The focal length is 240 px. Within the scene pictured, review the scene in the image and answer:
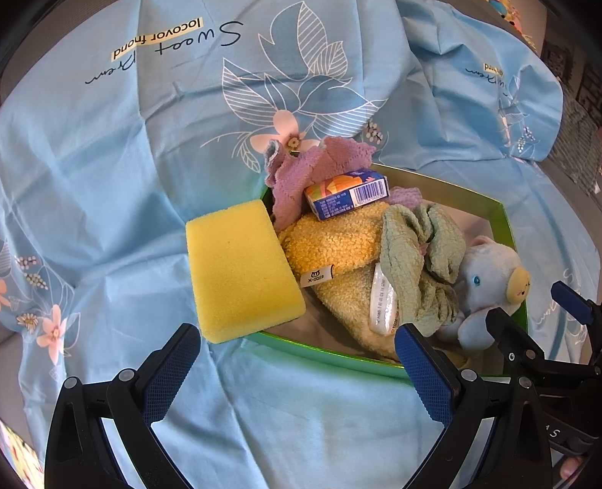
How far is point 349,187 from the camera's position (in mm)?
199

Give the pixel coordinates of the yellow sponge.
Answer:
(239, 269)

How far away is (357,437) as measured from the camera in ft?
0.488

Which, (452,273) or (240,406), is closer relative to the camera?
(452,273)

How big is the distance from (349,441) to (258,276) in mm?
166

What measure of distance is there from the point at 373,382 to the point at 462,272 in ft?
0.404

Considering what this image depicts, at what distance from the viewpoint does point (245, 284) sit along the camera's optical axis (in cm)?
13.3

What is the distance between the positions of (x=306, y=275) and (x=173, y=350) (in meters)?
0.100

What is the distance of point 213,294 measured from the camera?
0.129 m

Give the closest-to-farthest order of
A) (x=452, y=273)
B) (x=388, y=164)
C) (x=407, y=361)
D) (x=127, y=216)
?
(x=407, y=361), (x=452, y=273), (x=127, y=216), (x=388, y=164)

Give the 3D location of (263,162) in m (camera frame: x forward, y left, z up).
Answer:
(0.244, 0.041, 0.090)

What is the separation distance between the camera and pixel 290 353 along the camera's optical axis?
19.4 centimetres

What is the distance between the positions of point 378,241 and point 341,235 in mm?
26

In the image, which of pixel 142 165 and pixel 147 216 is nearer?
pixel 142 165

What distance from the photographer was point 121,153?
17.1cm

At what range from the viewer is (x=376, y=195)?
205mm

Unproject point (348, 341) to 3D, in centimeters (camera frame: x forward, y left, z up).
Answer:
(19.9, -4.4, -8.8)

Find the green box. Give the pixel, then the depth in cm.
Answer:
(331,353), 13.3 cm

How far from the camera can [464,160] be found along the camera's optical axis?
366mm
